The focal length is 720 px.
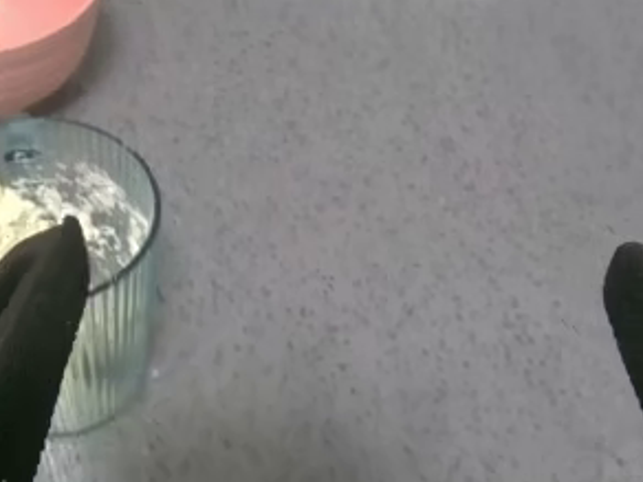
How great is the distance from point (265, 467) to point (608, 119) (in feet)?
1.144

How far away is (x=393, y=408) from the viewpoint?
0.330 metres

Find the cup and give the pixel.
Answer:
[95, 216]

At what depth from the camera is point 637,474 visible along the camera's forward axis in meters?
0.331

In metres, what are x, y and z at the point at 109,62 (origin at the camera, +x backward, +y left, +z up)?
(-0.447, 0.133, 0.111)

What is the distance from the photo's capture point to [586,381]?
35.9cm

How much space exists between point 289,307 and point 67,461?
12.8cm

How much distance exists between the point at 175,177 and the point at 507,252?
0.623 ft

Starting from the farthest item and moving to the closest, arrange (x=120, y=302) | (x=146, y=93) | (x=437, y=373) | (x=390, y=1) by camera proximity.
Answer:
(x=390, y=1), (x=146, y=93), (x=437, y=373), (x=120, y=302)

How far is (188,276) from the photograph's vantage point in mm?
356

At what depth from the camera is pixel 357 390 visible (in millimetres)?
332

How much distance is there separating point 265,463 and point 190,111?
22.5 centimetres

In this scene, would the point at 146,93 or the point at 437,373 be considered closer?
the point at 437,373

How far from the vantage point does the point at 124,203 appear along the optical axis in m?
0.262

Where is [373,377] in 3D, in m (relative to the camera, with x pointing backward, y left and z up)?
(-0.338, -0.024, -0.065)

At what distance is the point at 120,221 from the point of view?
0.261 meters

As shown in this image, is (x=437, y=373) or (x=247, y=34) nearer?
(x=437, y=373)

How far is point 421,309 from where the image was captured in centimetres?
37.0
